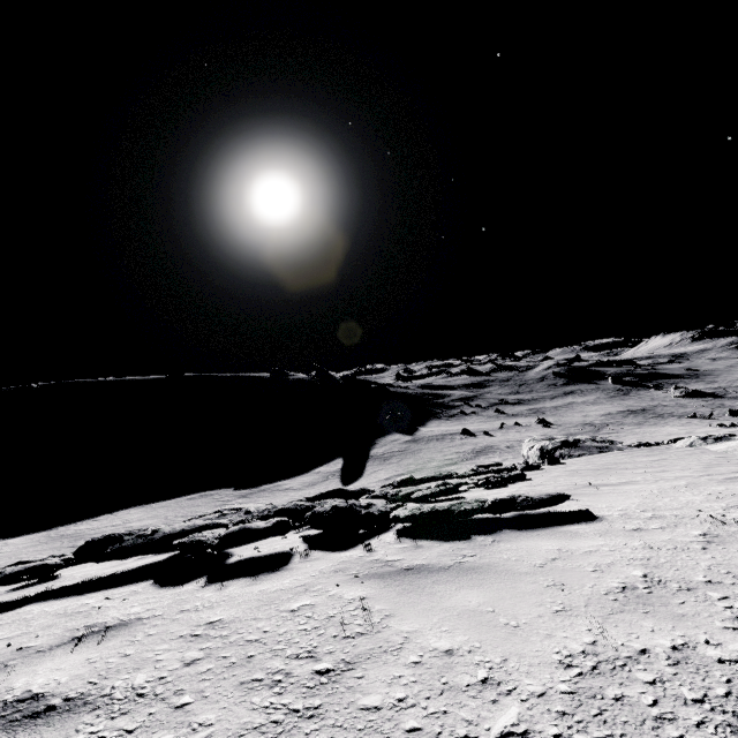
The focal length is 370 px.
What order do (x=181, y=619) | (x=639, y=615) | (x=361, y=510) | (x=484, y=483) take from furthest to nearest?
(x=484, y=483) > (x=361, y=510) > (x=181, y=619) > (x=639, y=615)

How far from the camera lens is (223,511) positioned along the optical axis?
27.0ft

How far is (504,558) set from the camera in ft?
10.4

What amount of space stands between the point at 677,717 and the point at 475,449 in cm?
5388

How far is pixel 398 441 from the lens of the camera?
67.4 meters

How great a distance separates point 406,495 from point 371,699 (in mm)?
7260

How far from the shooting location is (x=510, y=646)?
6.14ft

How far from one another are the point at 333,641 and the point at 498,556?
70.7 inches

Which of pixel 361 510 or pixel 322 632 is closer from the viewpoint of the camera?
pixel 322 632

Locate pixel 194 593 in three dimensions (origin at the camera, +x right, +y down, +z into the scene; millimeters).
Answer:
(-1577, 2024, 3330)

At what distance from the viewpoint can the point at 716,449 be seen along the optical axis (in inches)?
599

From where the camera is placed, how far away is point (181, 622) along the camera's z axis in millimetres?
2578

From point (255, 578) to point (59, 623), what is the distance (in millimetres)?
1587

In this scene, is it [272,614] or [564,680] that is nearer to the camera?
[564,680]

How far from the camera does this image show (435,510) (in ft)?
14.6

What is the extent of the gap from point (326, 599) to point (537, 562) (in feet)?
5.64

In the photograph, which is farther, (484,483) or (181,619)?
(484,483)

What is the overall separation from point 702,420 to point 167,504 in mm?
82972

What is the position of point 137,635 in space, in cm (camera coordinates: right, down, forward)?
(-153, 177, 245)

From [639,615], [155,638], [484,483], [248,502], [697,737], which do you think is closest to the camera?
[697,737]

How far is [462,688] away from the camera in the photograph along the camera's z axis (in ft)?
5.25

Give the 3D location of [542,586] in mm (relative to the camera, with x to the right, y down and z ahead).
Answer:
(1188, 1488, 2525)

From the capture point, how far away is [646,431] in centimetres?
5134
